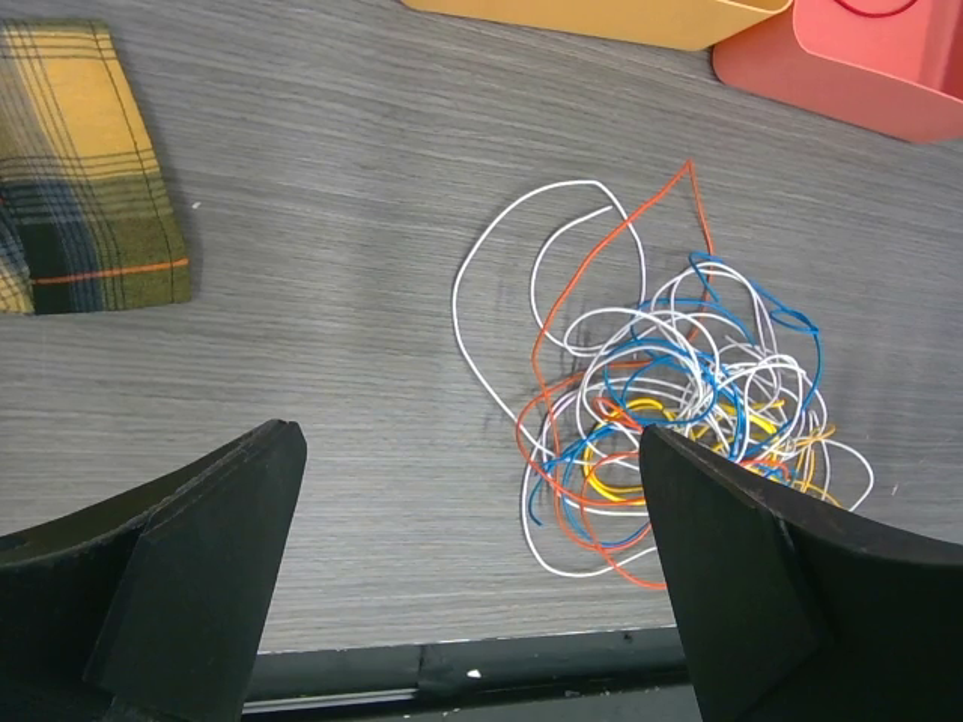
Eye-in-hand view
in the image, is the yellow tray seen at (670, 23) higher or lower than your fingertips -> higher
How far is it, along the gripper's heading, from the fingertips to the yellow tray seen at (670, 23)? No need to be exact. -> approx. 22 centimeters
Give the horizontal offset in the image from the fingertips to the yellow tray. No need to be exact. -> right: 10 centimeters
